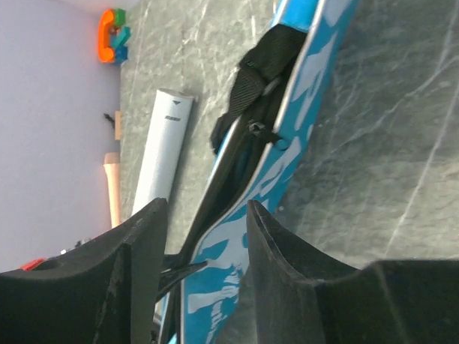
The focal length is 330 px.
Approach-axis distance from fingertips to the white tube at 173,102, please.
355 millimetres
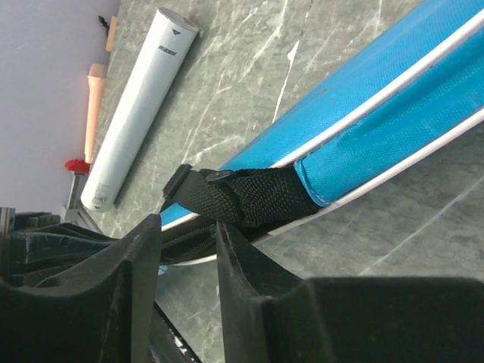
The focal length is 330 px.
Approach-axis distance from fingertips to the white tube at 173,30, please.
373 millimetres
